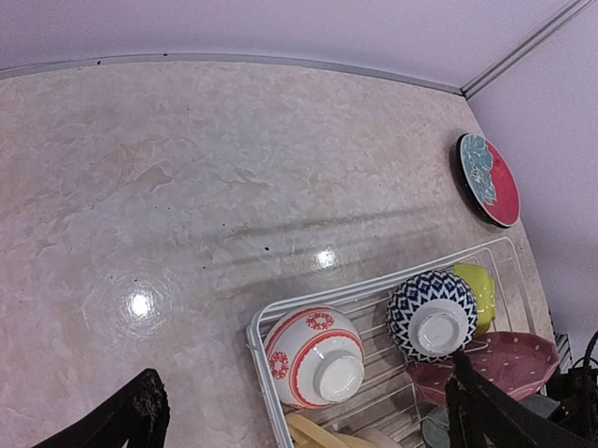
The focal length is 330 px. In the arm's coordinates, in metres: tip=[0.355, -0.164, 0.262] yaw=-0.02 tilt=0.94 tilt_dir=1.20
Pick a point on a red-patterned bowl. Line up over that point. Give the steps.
Red-patterned bowl: at (314, 347)
Where the gripper would land: (198, 364)
Gap right in the picture: about 0.088 m
Gap up in the picture: about 0.019 m
Picture right, in the arm's axes = (cos(yaw), sin(yaw)) = (cos(-0.02), sin(-0.02)) = (1.000, -0.020)
Picture up, in the arm's axes = (-sin(yaw), cos(yaw)) = (0.020, 1.000)
Move = gap right * picture right + gap up * picture up = 0.088 * (1.000, -0.020) + 0.019 * (0.020, 1.000) = (0.088, 0.017) m
Target = tip + move = (0.355, -0.164) + (0.088, 0.017) = (0.443, -0.147) m
Length of the move = sqrt(0.088^2 + 0.017^2) = 0.090 m
Already lined up (within 0.02 m)? 0.090 >= 0.02, so no
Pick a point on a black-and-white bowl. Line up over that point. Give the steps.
Black-and-white bowl: at (433, 308)
Where the gripper would land: (198, 364)
Gap right in the picture: about 0.221 m
Gap up in the picture: about 0.053 m
Picture right, in the arm's axes = (cos(yaw), sin(yaw)) = (cos(-0.02), sin(-0.02)) = (1.000, -0.020)
Picture up, in the arm's axes = (-sin(yaw), cos(yaw)) = (0.020, 1.000)
Move = gap right * picture right + gap up * picture up = 0.221 * (1.000, -0.020) + 0.053 * (0.020, 1.000) = (0.222, 0.049) m
Target = tip + move = (0.355, -0.164) + (0.222, 0.049) = (0.577, -0.115) m
Length of the move = sqrt(0.222^2 + 0.049^2) = 0.227 m
Already lined up (within 0.02 m)? 0.227 >= 0.02, so no
